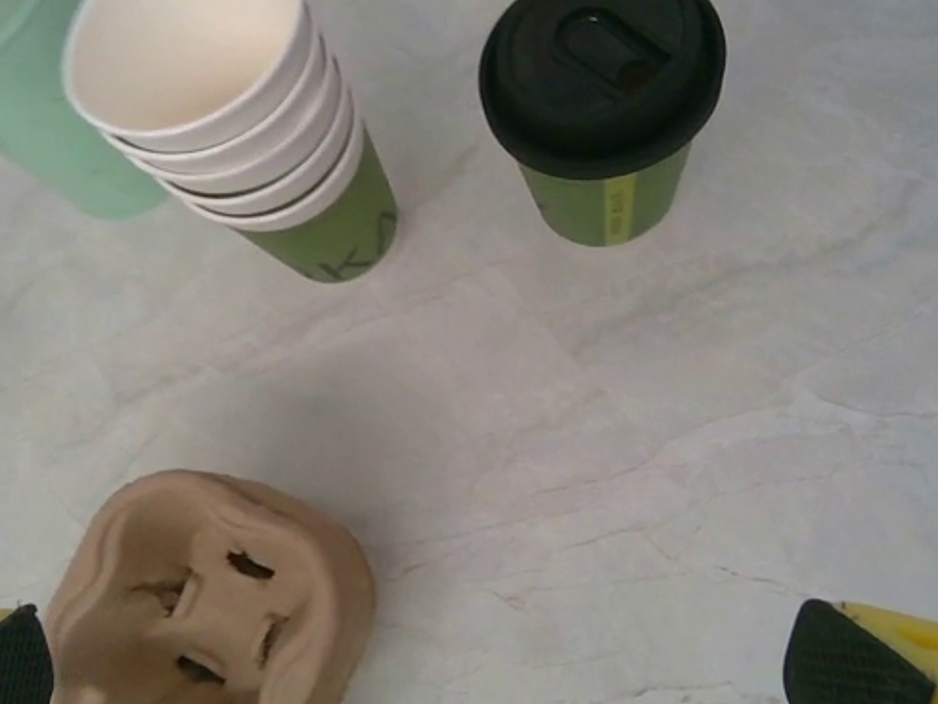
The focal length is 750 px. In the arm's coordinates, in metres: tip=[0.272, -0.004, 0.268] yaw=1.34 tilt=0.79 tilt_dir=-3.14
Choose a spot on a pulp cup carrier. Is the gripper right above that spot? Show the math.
Pulp cup carrier: pixel (203, 647)
Where the gripper would land: (552, 611)
Offset right in the picture: about -0.139 m
Offset up in the picture: about -0.013 m
Picture right, in the arm's axes = (cos(yaw), sin(yaw)) = (cos(1.34), sin(1.34)) = (0.229, 0.973)
Picture up, in the arm's axes = (-sin(yaw), cos(yaw)) = (-0.973, 0.229)
Move = offset right * picture right + offset up * picture up = -0.139 * (0.229, 0.973) + (-0.013) * (-0.973, 0.229) = (-0.019, -0.138) m
New position = tip + move = (0.272, -0.004) + (-0.019, -0.138) = (0.253, -0.142) m
Length of the move = sqrt((-0.019)^2 + (-0.138)^2) = 0.139 m
Lined up (within 0.02 m)? 0.139 >= 0.02, so no
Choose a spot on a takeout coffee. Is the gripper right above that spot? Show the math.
Takeout coffee: pixel (605, 92)
Where the gripper would land: (552, 611)
Offset right in the picture: about 0.039 m
Offset up in the picture: about 0.172 m
Picture right, in the arm's axes = (cos(yaw), sin(yaw)) = (cos(1.34), sin(1.34)) = (0.229, 0.973)
Picture up, in the arm's axes = (-sin(yaw), cos(yaw)) = (-0.973, 0.229)
Move = offset right * picture right + offset up * picture up = 0.039 * (0.229, 0.973) + 0.172 * (-0.973, 0.229) = (-0.158, 0.077) m
New position = tip + move = (0.272, -0.004) + (-0.158, 0.077) = (0.114, 0.073) m
Length of the move = sqrt((-0.158)^2 + 0.077^2) = 0.176 m
Lined up (within 0.02 m)? 0.176 >= 0.02, so no
